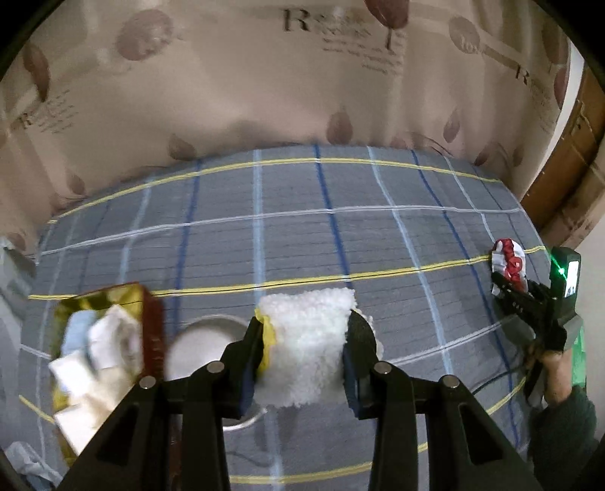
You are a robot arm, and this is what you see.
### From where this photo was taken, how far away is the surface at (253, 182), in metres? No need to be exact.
0.35 m

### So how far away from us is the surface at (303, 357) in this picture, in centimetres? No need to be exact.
9 cm

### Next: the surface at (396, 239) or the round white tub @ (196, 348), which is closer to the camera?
The round white tub @ (196, 348)

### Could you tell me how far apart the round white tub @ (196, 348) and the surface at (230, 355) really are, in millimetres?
129 mm

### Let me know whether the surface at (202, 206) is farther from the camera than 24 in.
No

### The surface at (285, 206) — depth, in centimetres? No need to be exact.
33 cm

